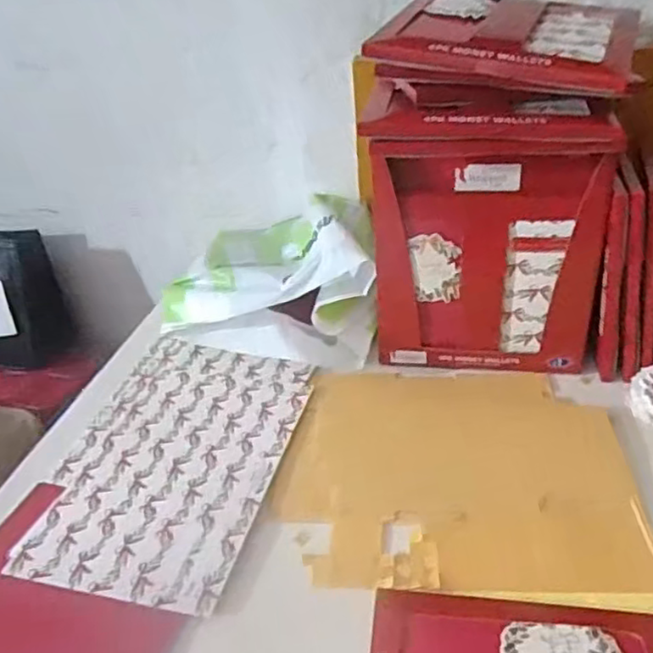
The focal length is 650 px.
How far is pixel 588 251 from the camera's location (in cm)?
58.4

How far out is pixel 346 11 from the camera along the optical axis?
0.764 m

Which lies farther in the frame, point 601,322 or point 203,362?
point 203,362

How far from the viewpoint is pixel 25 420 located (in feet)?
2.828

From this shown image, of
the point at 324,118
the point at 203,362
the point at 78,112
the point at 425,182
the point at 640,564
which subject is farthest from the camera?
the point at 78,112

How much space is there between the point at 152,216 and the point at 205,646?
27.40 inches

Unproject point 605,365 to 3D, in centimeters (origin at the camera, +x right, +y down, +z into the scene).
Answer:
(27.5, 3.8, 64.3)

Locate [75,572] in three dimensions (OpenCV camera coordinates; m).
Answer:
(-0.191, 0.187, 0.497)

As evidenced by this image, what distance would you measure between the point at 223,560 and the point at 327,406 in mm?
190

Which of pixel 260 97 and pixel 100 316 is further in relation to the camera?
pixel 100 316

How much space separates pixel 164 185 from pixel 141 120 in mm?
95

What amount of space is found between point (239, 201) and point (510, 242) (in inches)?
18.31

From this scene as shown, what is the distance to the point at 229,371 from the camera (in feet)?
2.292

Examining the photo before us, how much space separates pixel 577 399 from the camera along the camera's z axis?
2.036ft

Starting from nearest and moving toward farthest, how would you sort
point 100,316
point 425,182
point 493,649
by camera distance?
point 493,649 < point 425,182 < point 100,316

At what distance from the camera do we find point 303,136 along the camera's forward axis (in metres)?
0.859

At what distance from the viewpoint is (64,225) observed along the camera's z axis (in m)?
1.002

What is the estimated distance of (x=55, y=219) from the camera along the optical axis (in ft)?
3.268

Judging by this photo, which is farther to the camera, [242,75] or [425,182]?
[242,75]

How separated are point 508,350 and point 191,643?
1.296ft

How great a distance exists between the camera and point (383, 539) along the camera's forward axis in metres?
0.500

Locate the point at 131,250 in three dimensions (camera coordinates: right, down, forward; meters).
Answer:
(-0.305, -0.119, 1.023)

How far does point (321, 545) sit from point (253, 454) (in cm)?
11.3
